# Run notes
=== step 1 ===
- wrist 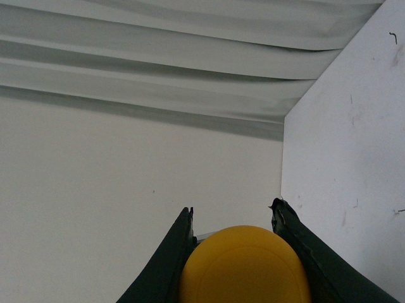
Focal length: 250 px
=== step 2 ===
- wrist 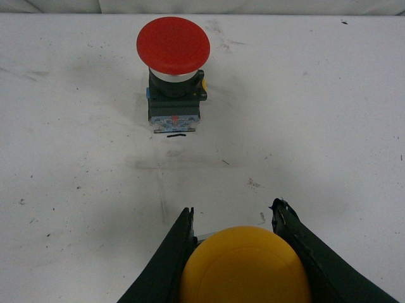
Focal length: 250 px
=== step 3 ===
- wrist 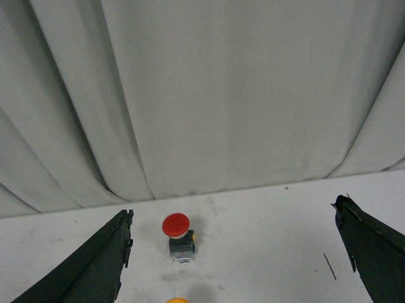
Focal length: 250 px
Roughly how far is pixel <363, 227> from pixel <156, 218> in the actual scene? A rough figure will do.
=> 398 millimeters
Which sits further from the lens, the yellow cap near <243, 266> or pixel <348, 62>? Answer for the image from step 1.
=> Pixel <348, 62>
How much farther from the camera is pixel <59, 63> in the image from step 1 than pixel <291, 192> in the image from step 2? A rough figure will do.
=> 444 millimeters
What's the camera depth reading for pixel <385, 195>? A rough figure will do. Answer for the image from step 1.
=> 379 millimeters
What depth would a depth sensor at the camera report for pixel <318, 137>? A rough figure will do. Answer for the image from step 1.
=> 619 millimeters
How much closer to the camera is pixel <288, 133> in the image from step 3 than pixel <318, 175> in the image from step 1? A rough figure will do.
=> 224 millimeters
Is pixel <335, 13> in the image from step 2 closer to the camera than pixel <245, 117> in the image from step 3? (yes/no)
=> Yes
